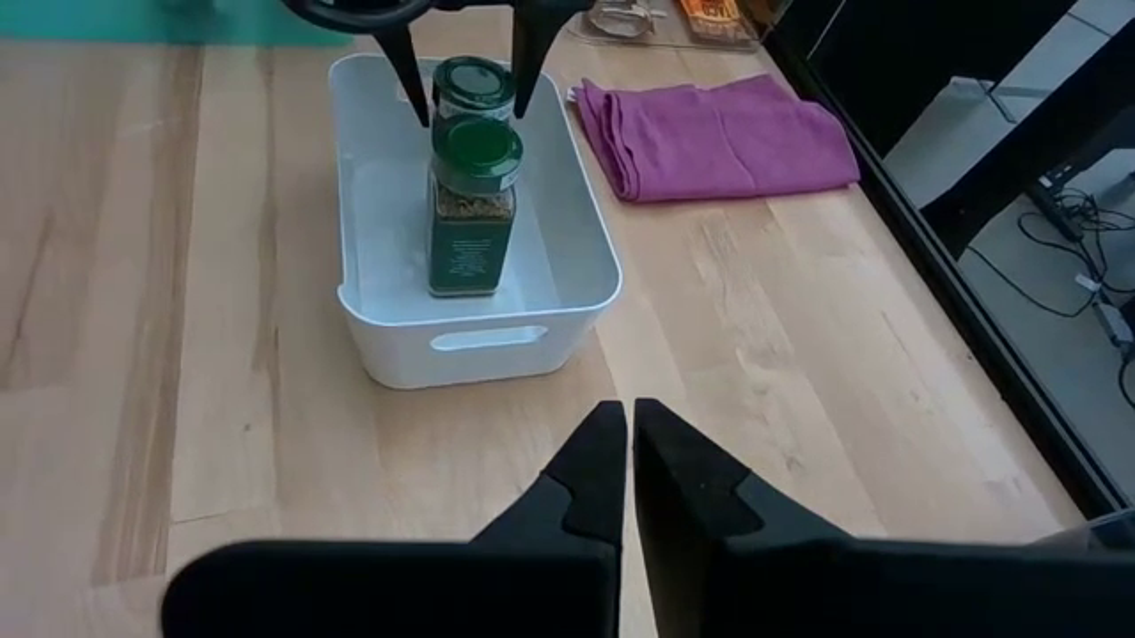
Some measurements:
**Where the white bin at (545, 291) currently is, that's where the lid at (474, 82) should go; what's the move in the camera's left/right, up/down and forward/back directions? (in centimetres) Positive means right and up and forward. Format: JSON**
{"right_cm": 3.2, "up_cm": -10.0, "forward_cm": 8.8}

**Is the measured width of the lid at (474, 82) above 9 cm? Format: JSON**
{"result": false}

